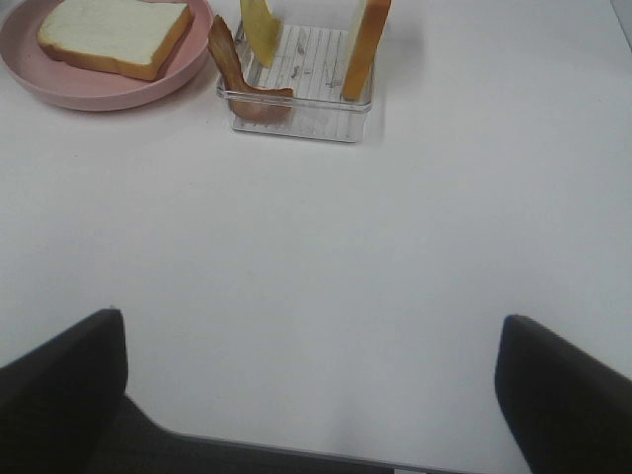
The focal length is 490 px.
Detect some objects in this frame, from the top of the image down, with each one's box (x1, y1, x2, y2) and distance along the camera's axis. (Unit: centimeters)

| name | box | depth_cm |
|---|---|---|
| white bread slice | [37, 0, 193, 81] | 47.9 |
| pink plate | [0, 0, 212, 111] | 47.2 |
| white bread slice | [343, 0, 391, 101] | 41.6 |
| yellow cheese slice | [241, 0, 282, 67] | 50.3 |
| clear plastic basket | [217, 23, 373, 143] | 51.2 |

